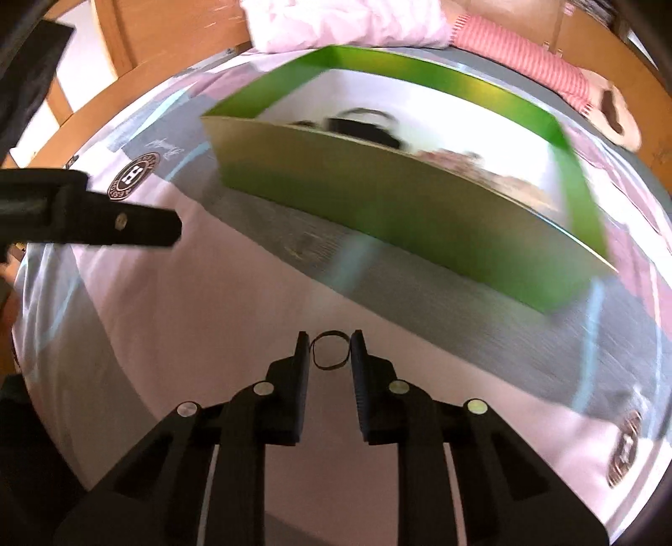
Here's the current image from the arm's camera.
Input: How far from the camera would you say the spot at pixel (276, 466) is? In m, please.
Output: Approximately 0.104 m.
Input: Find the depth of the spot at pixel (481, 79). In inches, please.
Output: Approximately 6.8 in.
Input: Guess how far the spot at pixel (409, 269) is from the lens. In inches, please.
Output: Approximately 6.1 in.
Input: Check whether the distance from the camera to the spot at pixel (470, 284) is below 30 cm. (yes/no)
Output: Yes.
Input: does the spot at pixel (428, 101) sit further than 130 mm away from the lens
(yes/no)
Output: Yes.
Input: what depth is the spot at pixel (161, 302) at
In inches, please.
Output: Approximately 5.8 in.
